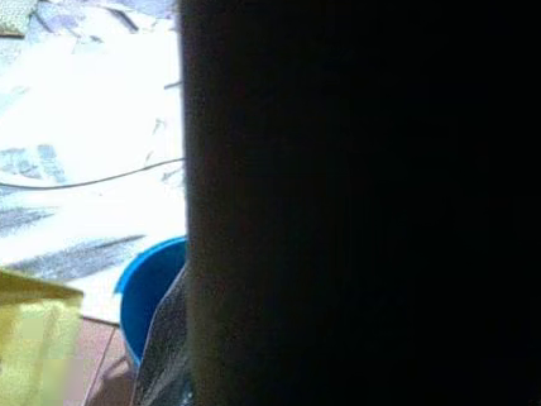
Which is closer to where the photo was taken from, the point at (36, 182) or the point at (249, 90)?

The point at (249, 90)

The point at (32, 309) vs the point at (120, 201): is the first one nearer the camera? Yes or no?

Yes

Depth estimate for the point at (317, 30), please. (in mm) Roughly is fine.

49 mm

Which sits closer to the camera, the point at (9, 203) or the point at (221, 149), in this frame?

The point at (221, 149)

